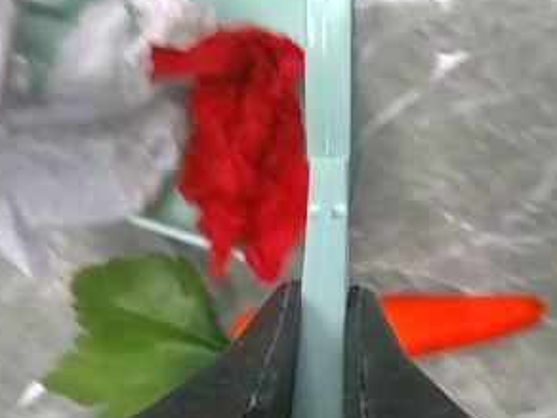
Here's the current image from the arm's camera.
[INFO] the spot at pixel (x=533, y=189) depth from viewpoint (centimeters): 43
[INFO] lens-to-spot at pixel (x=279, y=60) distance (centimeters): 32
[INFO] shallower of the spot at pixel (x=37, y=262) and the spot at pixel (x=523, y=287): spot at pixel (x=37, y=262)
